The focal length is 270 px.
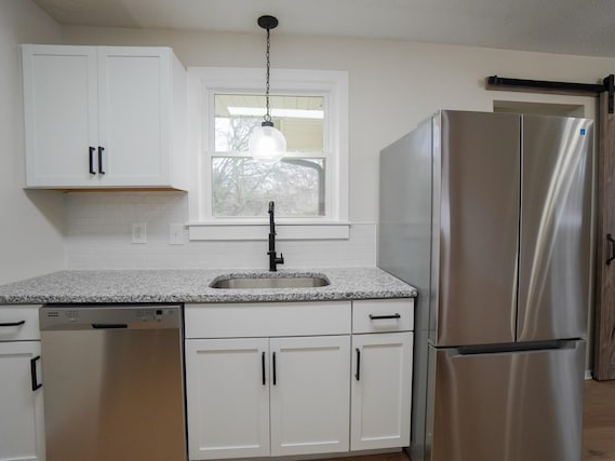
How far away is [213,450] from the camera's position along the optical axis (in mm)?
1385

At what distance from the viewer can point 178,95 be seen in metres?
1.74

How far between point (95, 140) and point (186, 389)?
1.45 m

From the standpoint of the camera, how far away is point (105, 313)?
129cm

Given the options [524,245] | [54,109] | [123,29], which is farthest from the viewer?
[123,29]

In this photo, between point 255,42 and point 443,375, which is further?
point 255,42

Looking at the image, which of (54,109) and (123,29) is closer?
(54,109)

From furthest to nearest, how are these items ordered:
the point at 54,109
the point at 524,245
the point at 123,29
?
the point at 123,29 → the point at 54,109 → the point at 524,245

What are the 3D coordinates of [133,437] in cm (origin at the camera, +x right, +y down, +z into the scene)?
(-84, 100, 134)

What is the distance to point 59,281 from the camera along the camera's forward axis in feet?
5.24

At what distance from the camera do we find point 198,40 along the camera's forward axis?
1.90m

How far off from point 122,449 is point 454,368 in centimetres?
163

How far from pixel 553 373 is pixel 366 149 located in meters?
1.63

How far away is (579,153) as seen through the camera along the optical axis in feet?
4.02

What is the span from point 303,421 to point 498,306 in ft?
3.63

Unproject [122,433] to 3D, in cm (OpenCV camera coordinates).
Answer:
(-89, 98, 134)

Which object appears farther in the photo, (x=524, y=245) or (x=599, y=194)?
(x=599, y=194)

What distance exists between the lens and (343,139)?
1956 mm

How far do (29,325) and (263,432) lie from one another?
1.23 meters

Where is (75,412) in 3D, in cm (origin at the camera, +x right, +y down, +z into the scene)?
(-111, 87, 134)

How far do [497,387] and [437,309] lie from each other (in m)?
0.48

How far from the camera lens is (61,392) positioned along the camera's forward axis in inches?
52.3

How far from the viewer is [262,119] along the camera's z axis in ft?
6.56
